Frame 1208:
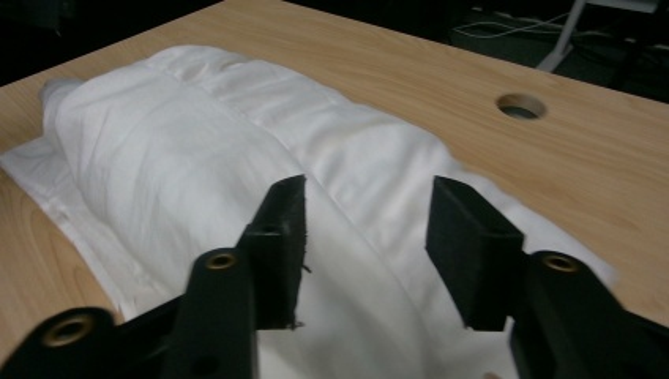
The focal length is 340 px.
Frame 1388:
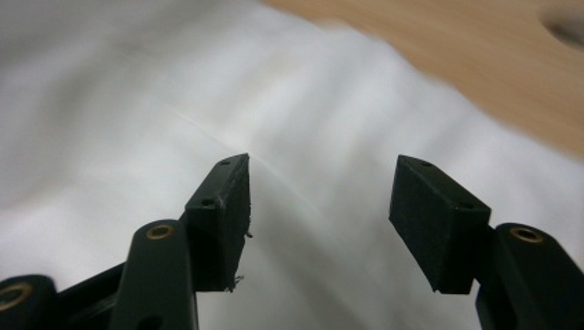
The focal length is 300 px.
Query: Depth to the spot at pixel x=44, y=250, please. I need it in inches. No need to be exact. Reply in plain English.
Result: I'd estimate 6 inches.
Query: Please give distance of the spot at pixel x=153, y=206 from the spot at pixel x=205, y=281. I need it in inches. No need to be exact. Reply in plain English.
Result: They're about 5 inches apart.
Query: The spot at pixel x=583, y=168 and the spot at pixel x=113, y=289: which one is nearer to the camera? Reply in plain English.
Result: The spot at pixel x=113, y=289 is closest.
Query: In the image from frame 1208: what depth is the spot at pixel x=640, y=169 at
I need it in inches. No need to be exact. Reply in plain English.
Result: Roughly 11 inches.
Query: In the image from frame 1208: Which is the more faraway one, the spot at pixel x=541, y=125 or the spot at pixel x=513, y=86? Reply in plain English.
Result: Looks like the spot at pixel x=513, y=86.
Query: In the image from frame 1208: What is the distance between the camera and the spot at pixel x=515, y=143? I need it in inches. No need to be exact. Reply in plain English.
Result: The depth is 13 inches.
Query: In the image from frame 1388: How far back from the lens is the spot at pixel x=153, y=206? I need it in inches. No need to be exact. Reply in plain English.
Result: About 7 inches from the camera.
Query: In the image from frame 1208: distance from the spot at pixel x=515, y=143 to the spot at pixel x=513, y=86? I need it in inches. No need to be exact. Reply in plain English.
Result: That's roughly 4 inches.
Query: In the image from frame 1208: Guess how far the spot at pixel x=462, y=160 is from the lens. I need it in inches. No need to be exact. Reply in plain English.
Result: Close to 12 inches.
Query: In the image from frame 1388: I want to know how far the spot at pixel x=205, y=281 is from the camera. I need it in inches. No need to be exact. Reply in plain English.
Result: About 3 inches from the camera.
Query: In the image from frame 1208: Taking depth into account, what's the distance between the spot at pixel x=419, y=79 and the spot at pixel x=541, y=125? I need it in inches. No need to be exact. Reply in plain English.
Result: That's roughly 6 inches.
